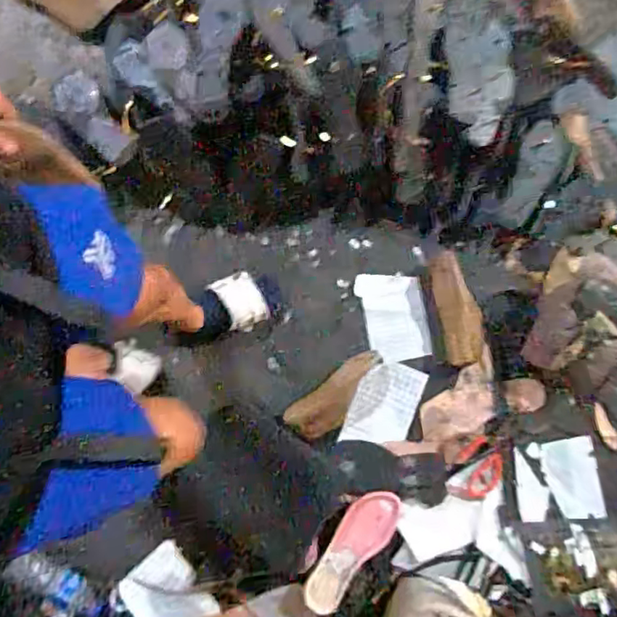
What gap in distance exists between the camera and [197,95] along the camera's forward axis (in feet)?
3.618

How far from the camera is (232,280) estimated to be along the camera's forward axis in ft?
4.071

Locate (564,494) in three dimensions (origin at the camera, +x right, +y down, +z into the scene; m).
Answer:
(0.516, 0.358, 1.256)

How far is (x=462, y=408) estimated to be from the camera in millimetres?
1244

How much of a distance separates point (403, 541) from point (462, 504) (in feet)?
0.456

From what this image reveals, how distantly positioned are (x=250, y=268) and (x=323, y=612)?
672 millimetres

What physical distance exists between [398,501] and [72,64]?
123.1 cm

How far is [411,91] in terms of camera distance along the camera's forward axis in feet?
3.495

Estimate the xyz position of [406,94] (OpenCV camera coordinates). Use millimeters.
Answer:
(193, -426, 1073)

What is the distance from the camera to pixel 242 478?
4.061 feet

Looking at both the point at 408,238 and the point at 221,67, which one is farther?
the point at 408,238

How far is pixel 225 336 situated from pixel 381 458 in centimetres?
40.1

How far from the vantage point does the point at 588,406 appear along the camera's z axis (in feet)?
4.103

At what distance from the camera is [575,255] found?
1.219m

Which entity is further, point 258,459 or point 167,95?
point 258,459

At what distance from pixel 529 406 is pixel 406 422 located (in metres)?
0.260

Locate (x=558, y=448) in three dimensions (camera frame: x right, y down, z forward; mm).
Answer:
(513, 273, 1259)

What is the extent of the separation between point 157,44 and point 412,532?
110.8 cm

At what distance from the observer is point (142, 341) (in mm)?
1206

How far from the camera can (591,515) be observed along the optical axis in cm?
125.7

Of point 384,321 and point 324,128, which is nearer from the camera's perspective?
point 324,128
